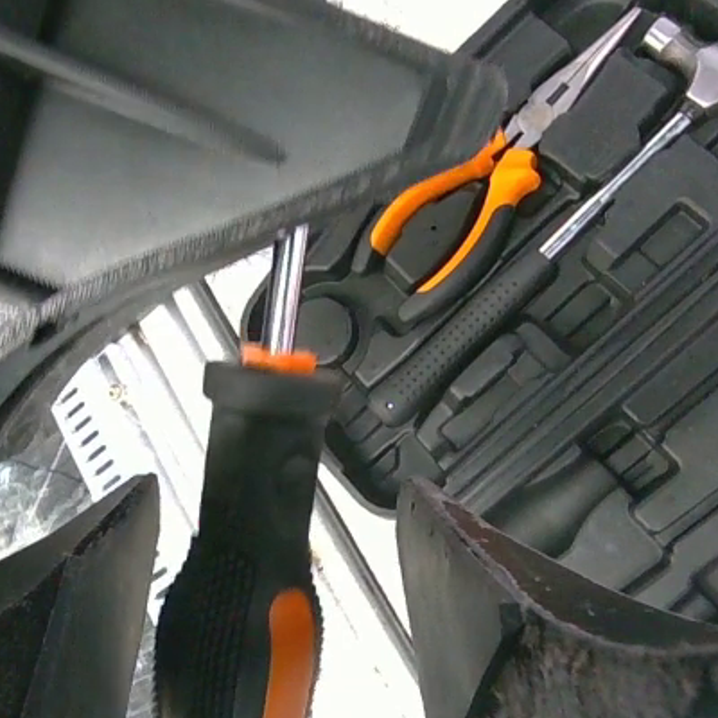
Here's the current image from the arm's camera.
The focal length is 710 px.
Would the right arm have the shorter reach to the case @ (650, 426), if arms stood at the photo's left and right edges? Format: JSON
Answer:
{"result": "yes"}
If the screwdriver @ (239, 625) and the orange-handled pliers @ (507, 162) swapped places, which one would move leftward in the picture, the screwdriver @ (239, 625) or the orange-handled pliers @ (507, 162)? Format: JSON
Answer:
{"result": "the orange-handled pliers"}
Which direction should the screwdriver @ (239, 625) be pushed, toward the camera or away from the camera, so it ends up the same distance from the lens as the orange-handled pliers @ (507, 162)? Format: JSON
Answer:
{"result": "away from the camera"}
If a flashlight at the orange-handled pliers @ (507, 162) were aimed straight at the screwdriver @ (239, 625), which way across the photo would its beam point, left or right? Format: JSON
Answer:
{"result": "left"}
Which of the orange-handled pliers @ (507, 162) or the screwdriver @ (239, 625) leaves more empty space between itself and the top of the image? Format: JSON
Answer:
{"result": "the screwdriver"}
Would the part of the case @ (650, 426) survive a crop that discards the left half of the image? Format: JSON
Answer:
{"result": "yes"}
